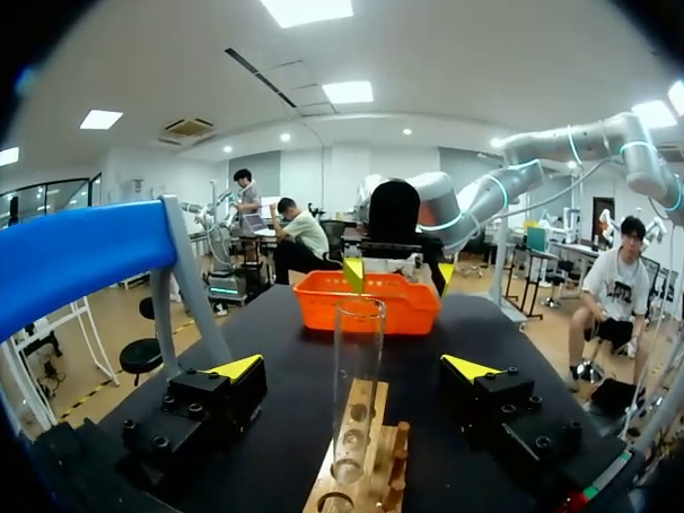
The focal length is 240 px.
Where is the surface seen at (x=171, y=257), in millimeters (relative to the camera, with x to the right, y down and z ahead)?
(-170, -2, 194)

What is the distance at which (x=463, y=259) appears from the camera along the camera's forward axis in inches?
180.98

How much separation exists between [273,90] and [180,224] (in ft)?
10.30

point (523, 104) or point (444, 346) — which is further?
point (523, 104)

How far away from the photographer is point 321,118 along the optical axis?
135.31 inches

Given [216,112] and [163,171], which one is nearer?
[216,112]

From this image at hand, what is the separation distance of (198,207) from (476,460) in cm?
293.9

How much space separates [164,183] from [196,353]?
5193mm

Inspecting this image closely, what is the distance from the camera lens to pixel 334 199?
17.059ft

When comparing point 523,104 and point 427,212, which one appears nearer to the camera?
point 427,212

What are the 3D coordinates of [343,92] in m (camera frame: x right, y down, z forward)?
(0.001, -2.135, 2.578)

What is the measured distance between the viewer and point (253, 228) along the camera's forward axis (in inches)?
97.72

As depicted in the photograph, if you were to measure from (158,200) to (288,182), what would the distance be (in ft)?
18.71

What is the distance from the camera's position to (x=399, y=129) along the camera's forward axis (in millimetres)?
3856

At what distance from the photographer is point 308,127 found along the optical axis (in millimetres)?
3840

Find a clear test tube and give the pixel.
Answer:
(360, 374)

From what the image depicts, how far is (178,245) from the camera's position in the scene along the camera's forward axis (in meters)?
0.20

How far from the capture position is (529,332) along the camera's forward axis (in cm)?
168.0
